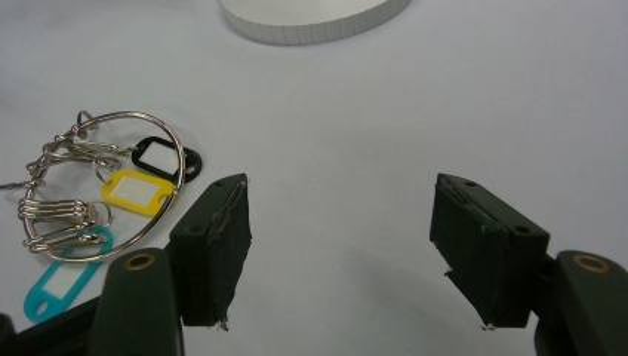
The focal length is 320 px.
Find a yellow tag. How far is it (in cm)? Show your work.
Position in the image: (137, 190)
Endpoints: (131, 209), (142, 174)
Apparent size = sqrt((142 - 131)^2 + (209 - 174)^2) = 37 px
Real size: about 2.1 cm
Distance = focal length * real size / apparent size = 320 * 2.1 / 37 = 18.2 cm
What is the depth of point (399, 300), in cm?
13.1
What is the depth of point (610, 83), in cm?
17.6
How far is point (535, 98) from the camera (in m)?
0.178
